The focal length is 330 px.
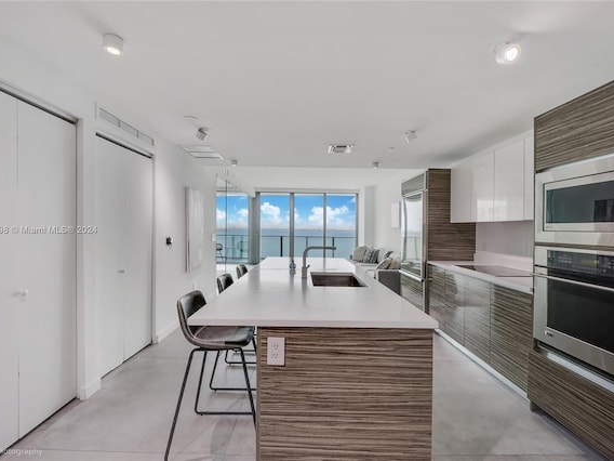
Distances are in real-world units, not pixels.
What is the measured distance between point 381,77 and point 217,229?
4.83 metres

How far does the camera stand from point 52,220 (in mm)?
2267

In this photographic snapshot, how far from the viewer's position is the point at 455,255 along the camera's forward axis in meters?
4.38

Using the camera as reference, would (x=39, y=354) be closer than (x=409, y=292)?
Yes

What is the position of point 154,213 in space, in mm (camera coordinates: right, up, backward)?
(-1756, 192, -3751)

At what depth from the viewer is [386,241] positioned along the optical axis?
8170mm

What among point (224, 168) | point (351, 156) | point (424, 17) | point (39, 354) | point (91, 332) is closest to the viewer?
point (424, 17)

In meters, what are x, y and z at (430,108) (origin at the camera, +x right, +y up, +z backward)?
(1.03, 1.01, -2.75)

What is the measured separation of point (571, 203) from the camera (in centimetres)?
207

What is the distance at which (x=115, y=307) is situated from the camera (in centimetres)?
303

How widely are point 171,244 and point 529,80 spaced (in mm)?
3901

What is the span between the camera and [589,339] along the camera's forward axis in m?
1.94

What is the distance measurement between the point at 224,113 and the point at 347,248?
8100mm

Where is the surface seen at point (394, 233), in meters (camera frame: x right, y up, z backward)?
(1.99, -0.06, -7.53)

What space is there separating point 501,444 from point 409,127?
264 centimetres

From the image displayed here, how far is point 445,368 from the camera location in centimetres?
325

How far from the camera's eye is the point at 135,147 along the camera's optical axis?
3.32 meters

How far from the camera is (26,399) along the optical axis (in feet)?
6.75

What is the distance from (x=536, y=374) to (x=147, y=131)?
4.10 m

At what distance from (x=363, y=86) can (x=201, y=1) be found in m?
1.23

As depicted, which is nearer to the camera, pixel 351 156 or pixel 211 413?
pixel 211 413

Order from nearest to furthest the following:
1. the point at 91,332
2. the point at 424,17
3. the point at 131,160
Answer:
1. the point at 424,17
2. the point at 91,332
3. the point at 131,160

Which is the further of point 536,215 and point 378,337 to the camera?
point 536,215
